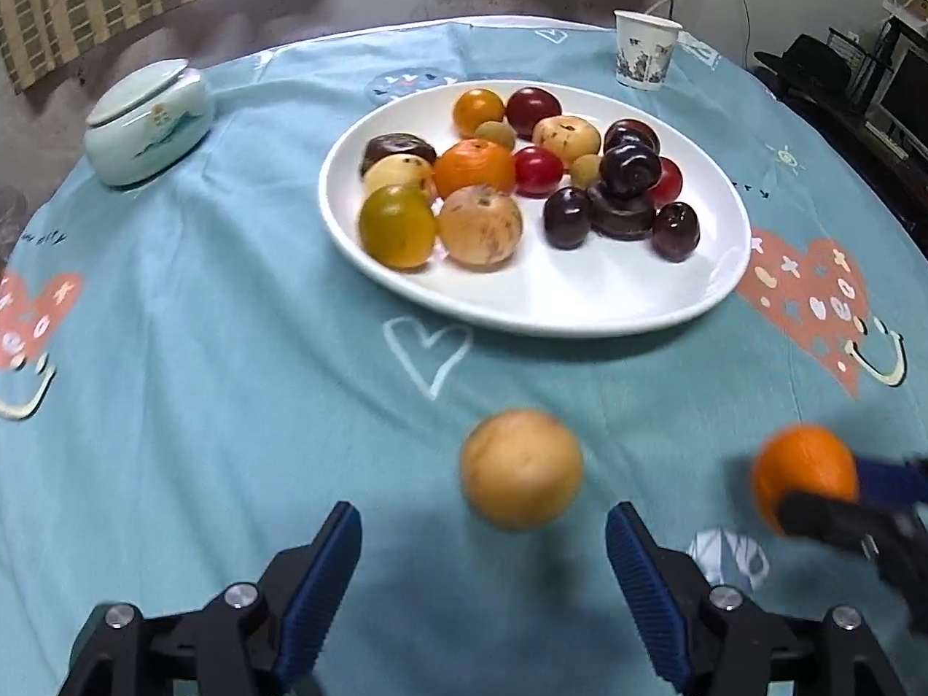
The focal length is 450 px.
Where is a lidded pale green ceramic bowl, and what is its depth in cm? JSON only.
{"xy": [147, 125], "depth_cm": 24.0}
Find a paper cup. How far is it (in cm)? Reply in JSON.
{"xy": [643, 49], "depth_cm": 33.1}
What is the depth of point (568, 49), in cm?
40.1
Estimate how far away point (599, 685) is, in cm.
13.8
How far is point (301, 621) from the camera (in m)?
0.072
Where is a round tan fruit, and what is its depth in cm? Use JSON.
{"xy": [520, 468], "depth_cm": 15.1}
